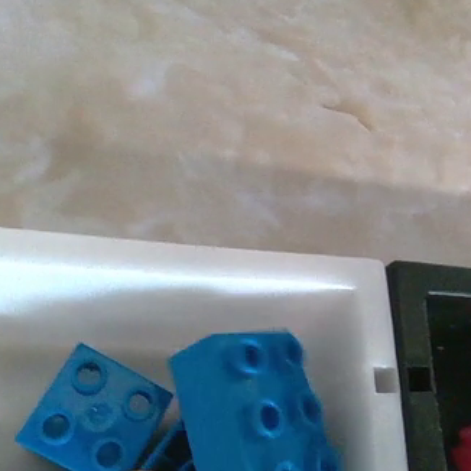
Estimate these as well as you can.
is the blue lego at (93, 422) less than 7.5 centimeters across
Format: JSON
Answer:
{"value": true}
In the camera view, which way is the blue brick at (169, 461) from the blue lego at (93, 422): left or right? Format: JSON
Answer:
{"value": "right"}
